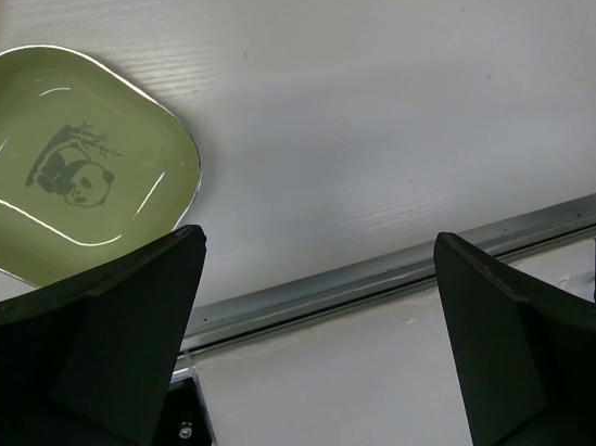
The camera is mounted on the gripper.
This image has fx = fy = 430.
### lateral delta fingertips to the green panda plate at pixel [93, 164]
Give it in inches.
left by 6.4

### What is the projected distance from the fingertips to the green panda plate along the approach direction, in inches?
4.6

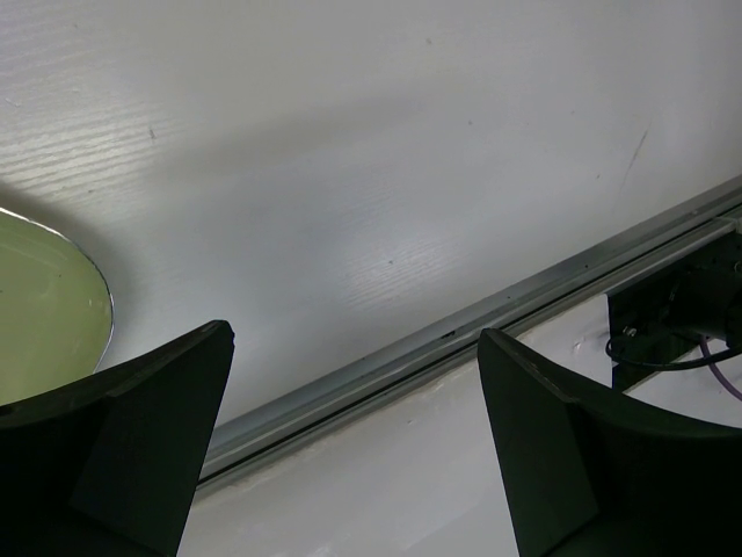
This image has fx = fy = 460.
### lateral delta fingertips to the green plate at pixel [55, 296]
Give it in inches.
left by 6.5

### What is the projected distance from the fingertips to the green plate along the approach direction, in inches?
2.6

